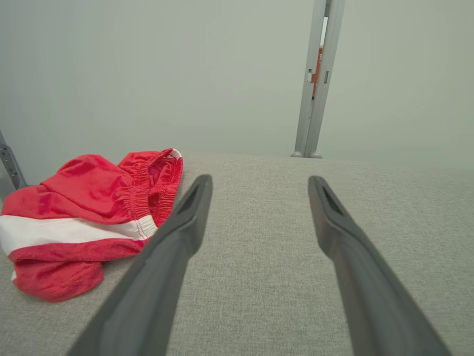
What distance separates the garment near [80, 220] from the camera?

Maybe 235 mm.

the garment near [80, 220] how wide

About 214 mm across.

